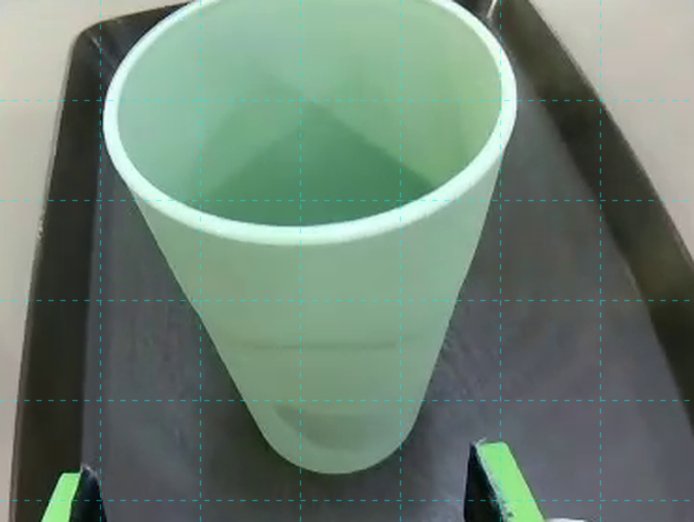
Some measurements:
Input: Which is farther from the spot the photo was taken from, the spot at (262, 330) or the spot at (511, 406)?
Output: spot at (511, 406)
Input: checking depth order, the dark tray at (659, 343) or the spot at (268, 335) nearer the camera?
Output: spot at (268, 335)
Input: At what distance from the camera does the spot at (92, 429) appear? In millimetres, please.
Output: 261
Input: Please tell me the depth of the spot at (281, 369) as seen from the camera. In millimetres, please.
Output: 163
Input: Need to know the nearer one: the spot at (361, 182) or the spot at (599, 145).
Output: spot at (361, 182)
